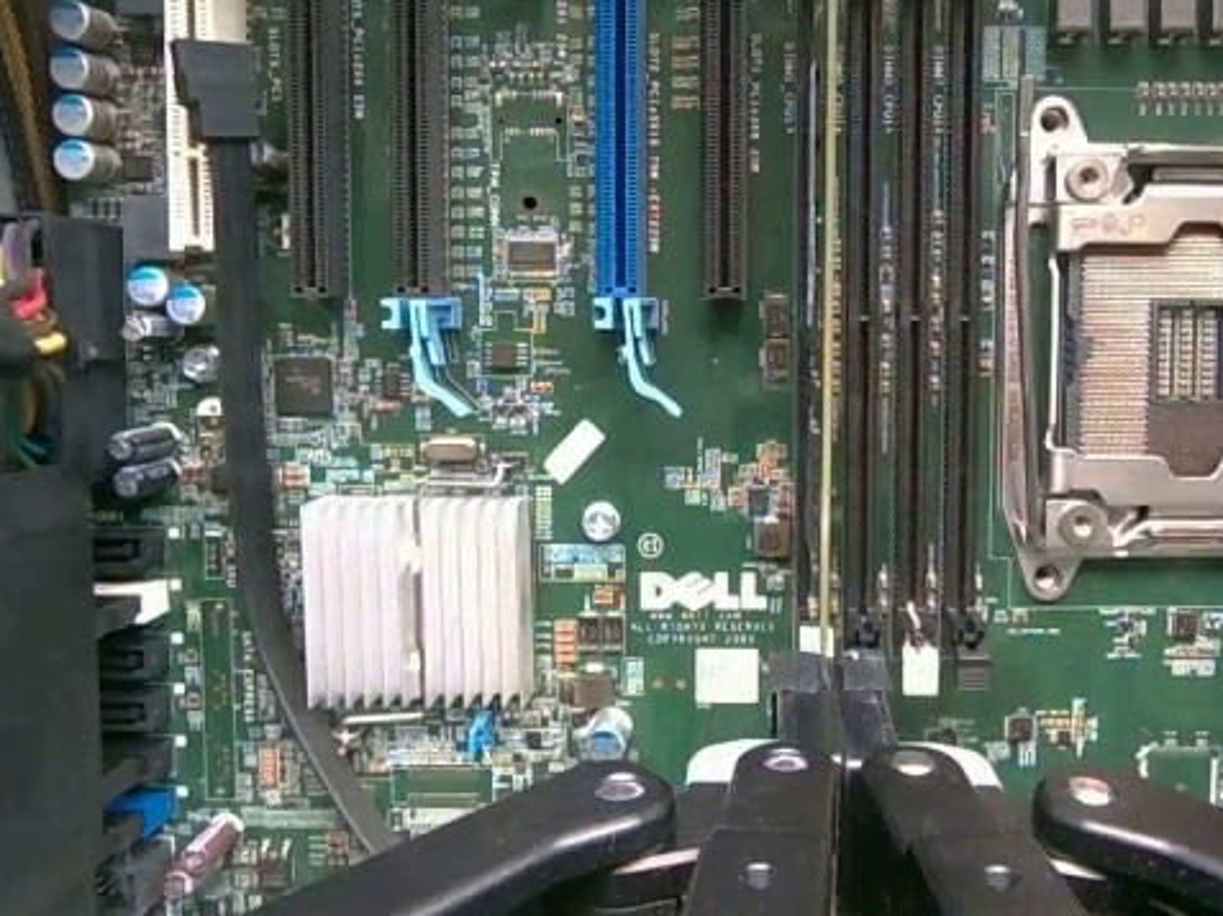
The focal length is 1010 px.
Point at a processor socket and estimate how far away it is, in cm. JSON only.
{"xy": [1183, 347], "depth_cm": 20.6}
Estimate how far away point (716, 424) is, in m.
0.209
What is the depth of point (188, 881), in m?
0.204
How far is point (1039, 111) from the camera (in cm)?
20.5
